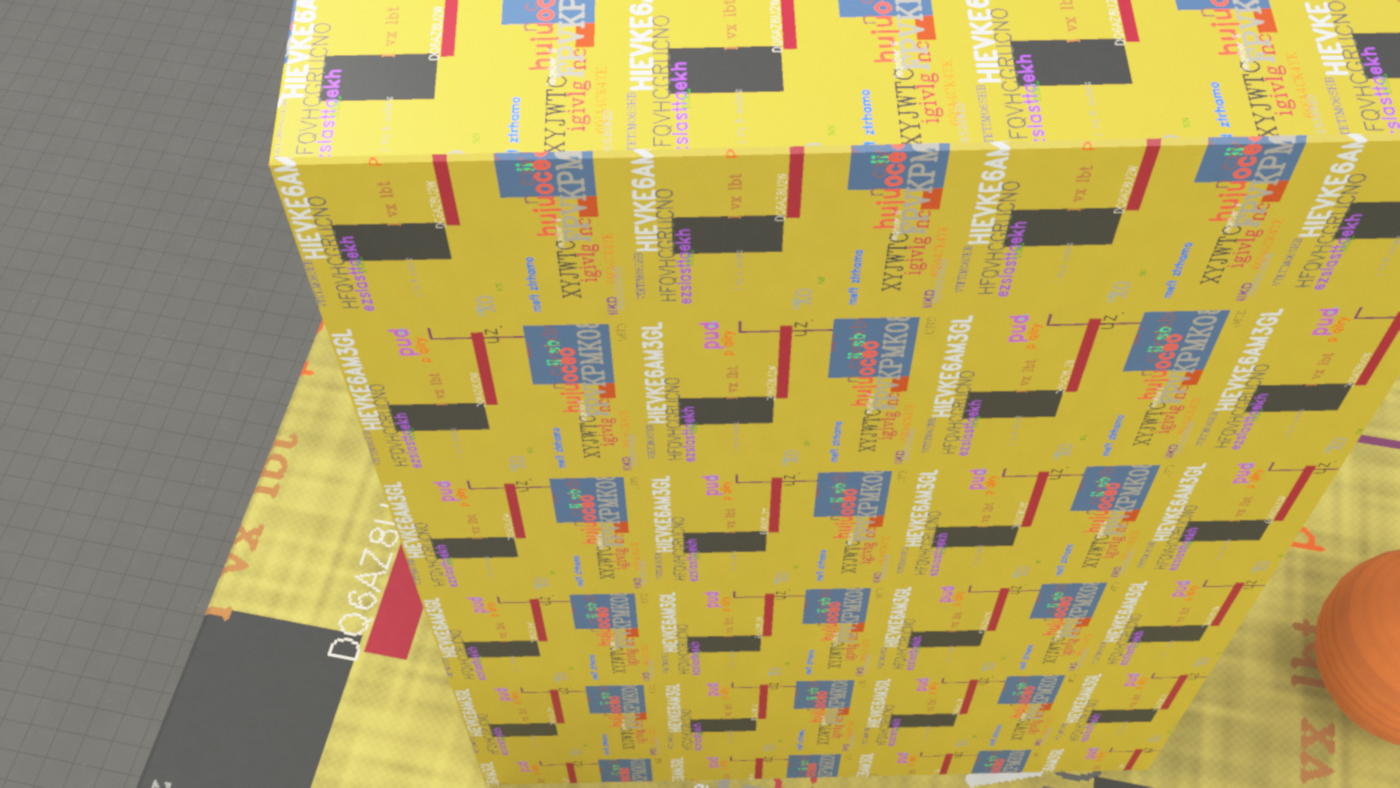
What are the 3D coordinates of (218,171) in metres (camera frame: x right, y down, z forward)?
(-0.407, -0.188, 1.409)

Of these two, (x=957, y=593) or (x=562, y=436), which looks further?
(x=957, y=593)

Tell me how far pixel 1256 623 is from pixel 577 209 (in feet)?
1.080

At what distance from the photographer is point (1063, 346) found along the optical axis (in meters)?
0.296

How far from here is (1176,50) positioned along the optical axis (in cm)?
26.0

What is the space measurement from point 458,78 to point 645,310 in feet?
0.169

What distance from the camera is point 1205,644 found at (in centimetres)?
40.9

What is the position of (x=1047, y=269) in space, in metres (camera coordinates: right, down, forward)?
(0.058, -0.021, 0.277)

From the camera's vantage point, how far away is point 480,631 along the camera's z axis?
0.394 m

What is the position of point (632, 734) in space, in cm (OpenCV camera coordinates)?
(-1.8, 9.2, 45.3)

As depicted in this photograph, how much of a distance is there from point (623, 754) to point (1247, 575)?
0.180 m

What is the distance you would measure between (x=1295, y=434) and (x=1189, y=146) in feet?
0.314

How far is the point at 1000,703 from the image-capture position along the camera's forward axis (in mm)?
439

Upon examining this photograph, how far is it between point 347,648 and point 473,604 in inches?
5.61

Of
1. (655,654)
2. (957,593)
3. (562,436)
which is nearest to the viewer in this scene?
(562,436)

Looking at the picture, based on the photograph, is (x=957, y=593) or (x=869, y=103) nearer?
(x=869, y=103)

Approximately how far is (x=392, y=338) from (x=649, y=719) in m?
0.186

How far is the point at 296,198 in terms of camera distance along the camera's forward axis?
0.843 ft

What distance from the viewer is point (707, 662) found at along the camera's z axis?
0.412 meters

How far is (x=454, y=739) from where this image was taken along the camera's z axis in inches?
19.42

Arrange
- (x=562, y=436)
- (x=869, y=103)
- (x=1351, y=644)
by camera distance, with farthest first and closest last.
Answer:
(x=1351, y=644)
(x=562, y=436)
(x=869, y=103)

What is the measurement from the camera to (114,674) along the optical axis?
116.7cm

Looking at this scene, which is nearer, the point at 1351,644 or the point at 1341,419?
the point at 1341,419
